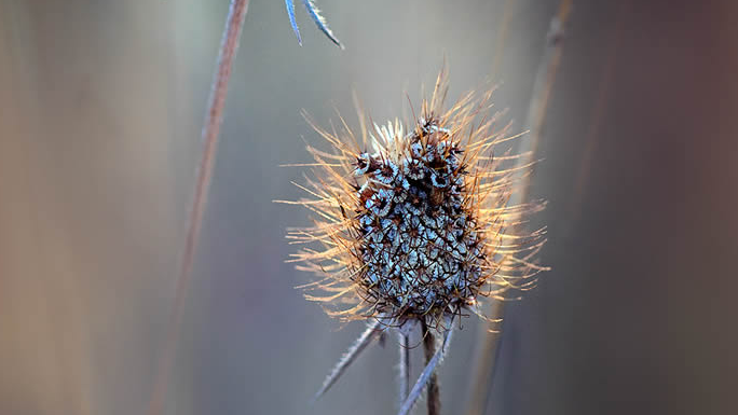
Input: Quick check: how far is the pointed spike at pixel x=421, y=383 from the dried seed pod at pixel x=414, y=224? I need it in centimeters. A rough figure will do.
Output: The distance is about 1 centimetre.
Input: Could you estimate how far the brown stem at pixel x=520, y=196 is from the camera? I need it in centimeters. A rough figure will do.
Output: It's about 6 centimetres away.
